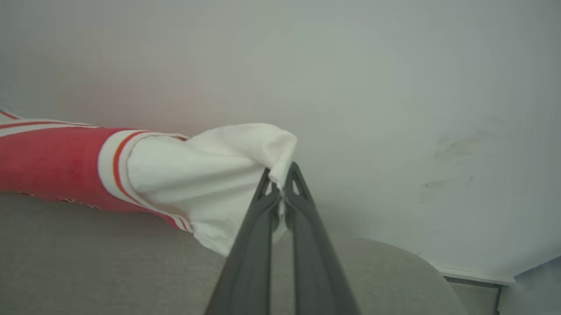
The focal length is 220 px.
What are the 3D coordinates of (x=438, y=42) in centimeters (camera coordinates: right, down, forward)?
(19.4, -13.9, 25.3)

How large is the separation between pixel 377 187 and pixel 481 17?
11.37 inches

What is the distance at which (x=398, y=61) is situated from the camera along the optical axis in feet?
0.886

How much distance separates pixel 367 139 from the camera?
34.7 centimetres

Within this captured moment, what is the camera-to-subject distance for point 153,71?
0.292 m

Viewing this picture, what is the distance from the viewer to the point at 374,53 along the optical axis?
26.6 centimetres

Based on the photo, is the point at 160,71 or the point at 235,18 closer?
the point at 235,18

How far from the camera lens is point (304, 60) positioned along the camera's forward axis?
0.275 meters

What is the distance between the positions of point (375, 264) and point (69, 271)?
13.34 inches

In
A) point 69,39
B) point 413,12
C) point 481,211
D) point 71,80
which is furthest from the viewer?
point 481,211

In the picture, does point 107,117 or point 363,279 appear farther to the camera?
point 107,117

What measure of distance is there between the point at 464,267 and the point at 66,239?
0.925 metres

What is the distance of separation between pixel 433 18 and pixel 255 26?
208 mm

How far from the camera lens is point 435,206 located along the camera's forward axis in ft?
1.453

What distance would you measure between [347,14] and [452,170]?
0.332 meters

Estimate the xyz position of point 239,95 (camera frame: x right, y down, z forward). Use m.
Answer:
(-0.058, -0.088, 0.309)

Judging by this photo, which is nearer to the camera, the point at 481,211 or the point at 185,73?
the point at 185,73

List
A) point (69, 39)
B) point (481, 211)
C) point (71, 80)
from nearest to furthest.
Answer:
point (69, 39)
point (71, 80)
point (481, 211)

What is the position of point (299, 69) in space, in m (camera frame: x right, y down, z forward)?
(0.025, -0.115, 0.283)

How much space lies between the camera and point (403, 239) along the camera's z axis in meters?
0.526

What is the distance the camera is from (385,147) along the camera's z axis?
35.4 cm

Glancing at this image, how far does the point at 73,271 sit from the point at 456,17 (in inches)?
18.81

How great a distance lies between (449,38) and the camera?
0.250m
